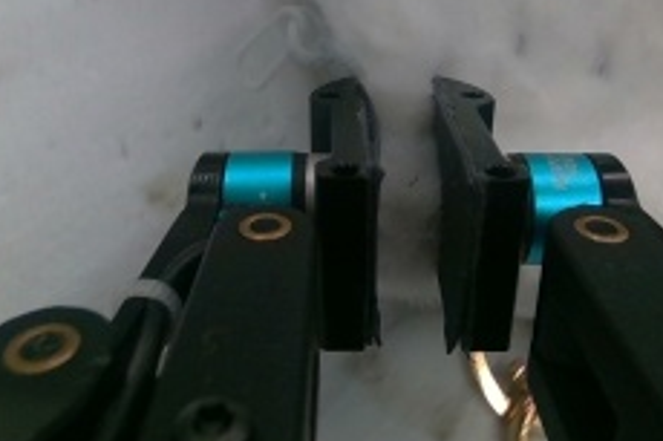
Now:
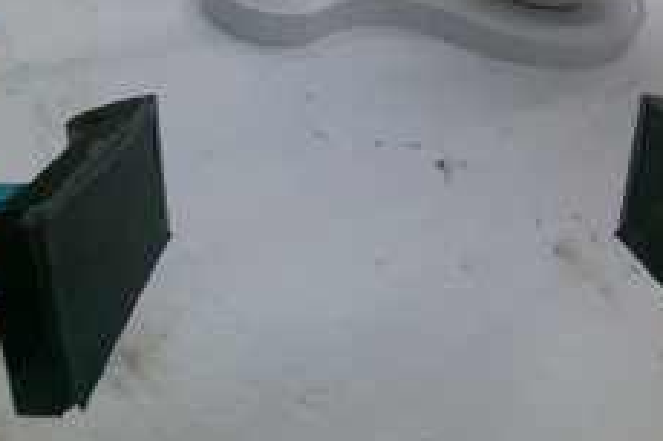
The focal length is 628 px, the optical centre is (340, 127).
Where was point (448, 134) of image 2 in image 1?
out of view
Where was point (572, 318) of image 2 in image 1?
hidden
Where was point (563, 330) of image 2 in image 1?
hidden
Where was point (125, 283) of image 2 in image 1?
on the gripper
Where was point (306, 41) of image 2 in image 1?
out of view
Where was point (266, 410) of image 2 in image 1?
out of view
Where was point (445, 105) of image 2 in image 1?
out of view
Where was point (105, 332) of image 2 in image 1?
on the gripper
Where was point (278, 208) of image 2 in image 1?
out of view
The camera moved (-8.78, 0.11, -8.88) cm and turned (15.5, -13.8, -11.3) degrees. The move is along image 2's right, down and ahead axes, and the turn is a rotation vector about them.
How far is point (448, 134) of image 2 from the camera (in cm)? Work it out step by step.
Same point in image 1: out of view, so can't triangulate
Estimated depth ≈ 24.8 cm
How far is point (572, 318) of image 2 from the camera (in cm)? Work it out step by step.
Same point in image 1: hidden, so can't triangulate
Estimated depth ≈ 19.5 cm
